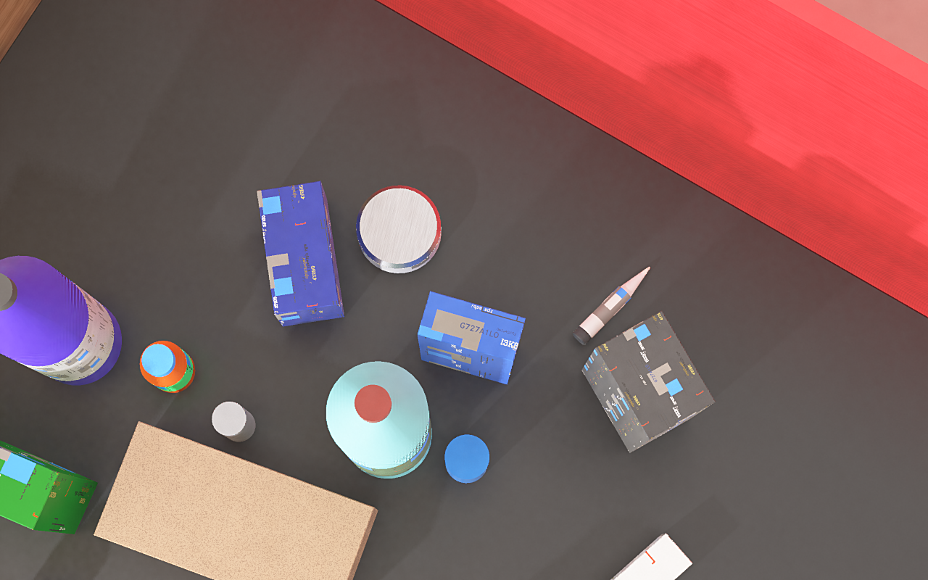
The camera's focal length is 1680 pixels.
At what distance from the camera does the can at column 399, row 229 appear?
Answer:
1.67 m, roughly.
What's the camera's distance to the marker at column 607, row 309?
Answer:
Its depth is about 1.68 m.
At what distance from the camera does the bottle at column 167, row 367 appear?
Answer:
1.59 m from the camera.
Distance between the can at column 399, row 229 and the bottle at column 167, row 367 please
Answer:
I get 0.27 m.
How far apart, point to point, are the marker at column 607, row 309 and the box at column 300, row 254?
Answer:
0.31 m
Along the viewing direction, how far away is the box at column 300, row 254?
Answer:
It's about 1.62 m away.
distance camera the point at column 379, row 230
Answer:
Approximately 1.67 m.
